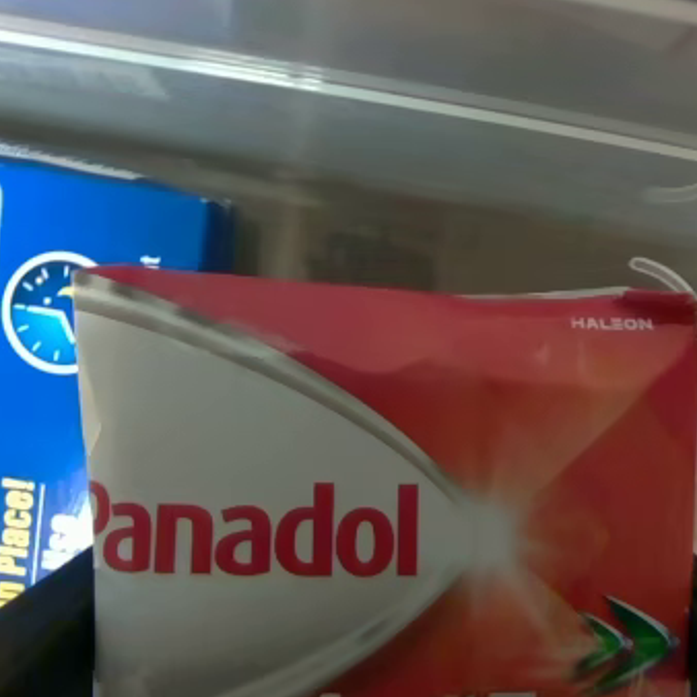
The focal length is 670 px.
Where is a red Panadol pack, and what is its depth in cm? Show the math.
Location: (392, 458)
Opposite edges: (91, 485), (691, 485)
Size in the image = 691 − 91 = 600 px
Actual size ≈ 6.1 cm
Distance from the camera = focal length × actual size ÷ size in the image = 670 × 6.1 ÷ 600 = 6.8 cm
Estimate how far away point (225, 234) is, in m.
0.133
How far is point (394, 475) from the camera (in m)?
0.067
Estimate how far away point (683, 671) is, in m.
0.070
